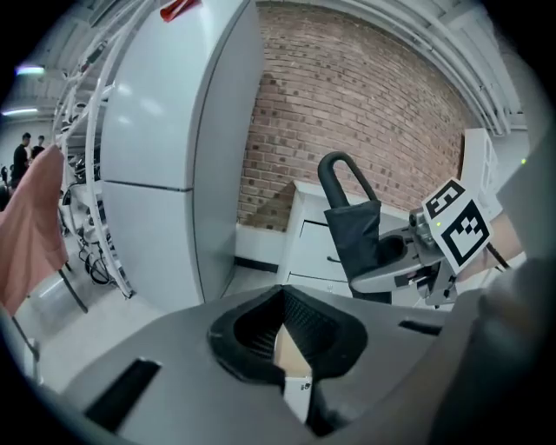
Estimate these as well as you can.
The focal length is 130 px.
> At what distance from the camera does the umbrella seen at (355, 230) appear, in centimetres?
16.4 cm or so.
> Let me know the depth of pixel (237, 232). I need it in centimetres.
Its depth is about 96.1 cm.
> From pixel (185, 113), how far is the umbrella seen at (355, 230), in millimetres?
That's roughly 432 mm.
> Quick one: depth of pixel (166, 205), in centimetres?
It's roughly 29.6 cm from the lens.
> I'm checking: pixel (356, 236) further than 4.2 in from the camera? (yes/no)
yes
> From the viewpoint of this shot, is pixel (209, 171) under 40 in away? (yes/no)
yes
